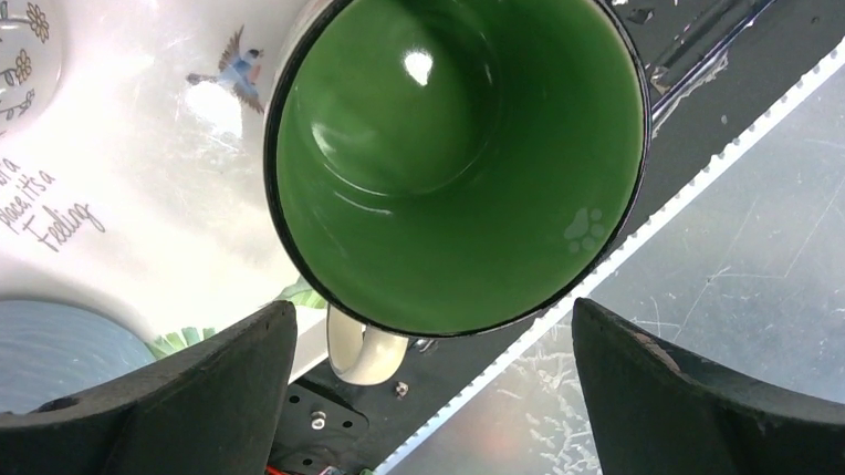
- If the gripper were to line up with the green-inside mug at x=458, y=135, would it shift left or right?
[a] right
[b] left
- a
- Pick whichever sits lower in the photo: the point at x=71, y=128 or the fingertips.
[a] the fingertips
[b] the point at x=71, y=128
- a
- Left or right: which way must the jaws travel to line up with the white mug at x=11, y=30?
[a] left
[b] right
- a
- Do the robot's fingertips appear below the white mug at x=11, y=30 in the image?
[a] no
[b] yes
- b
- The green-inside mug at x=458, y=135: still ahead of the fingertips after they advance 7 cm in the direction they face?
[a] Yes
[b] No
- a
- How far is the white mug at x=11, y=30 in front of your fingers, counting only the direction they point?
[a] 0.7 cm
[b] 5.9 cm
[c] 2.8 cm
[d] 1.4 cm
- b
